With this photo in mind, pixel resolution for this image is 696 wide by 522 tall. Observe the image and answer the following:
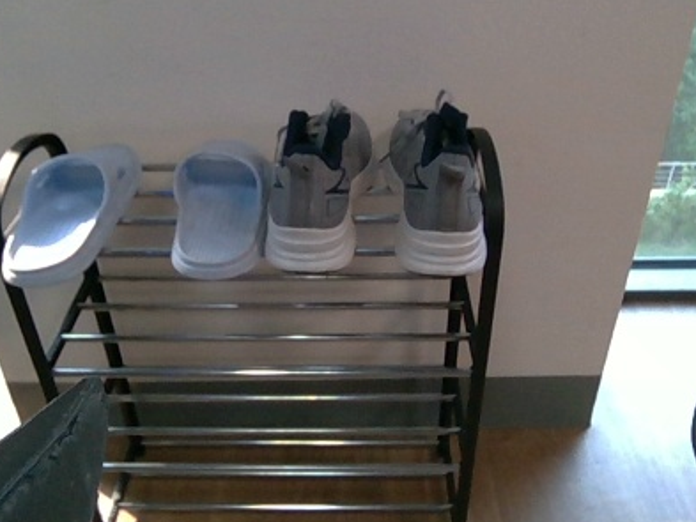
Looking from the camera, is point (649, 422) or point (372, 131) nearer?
point (372, 131)

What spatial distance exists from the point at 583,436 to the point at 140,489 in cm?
66.7

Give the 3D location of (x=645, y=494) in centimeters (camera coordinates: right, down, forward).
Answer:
(42.2, 33.2, 100.5)

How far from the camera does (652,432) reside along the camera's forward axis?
109.9 centimetres

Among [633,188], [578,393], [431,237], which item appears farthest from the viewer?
[578,393]

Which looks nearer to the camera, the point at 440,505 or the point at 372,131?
the point at 372,131

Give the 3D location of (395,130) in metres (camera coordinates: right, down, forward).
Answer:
(0.045, -0.123, 0.660)

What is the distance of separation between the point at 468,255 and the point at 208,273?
0.225 meters

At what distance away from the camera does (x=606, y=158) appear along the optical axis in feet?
2.446

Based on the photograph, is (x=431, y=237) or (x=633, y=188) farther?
(x=633, y=188)

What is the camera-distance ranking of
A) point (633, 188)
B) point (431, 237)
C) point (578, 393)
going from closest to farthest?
point (431, 237), point (633, 188), point (578, 393)

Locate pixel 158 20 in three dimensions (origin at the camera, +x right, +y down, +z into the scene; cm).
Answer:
(-18.0, -22.9, 66.0)

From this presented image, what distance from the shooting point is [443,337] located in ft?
2.675

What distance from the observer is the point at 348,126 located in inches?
24.57

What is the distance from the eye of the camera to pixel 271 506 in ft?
3.072

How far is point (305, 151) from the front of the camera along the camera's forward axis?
1.945 ft

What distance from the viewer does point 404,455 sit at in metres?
1.040

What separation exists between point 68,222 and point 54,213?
2.1 cm

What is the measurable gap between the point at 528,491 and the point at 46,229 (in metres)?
0.745

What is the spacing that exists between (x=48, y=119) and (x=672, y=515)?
0.942m

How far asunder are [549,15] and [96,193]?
0.449 metres

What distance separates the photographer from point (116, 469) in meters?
0.990

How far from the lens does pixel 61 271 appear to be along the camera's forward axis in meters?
0.580
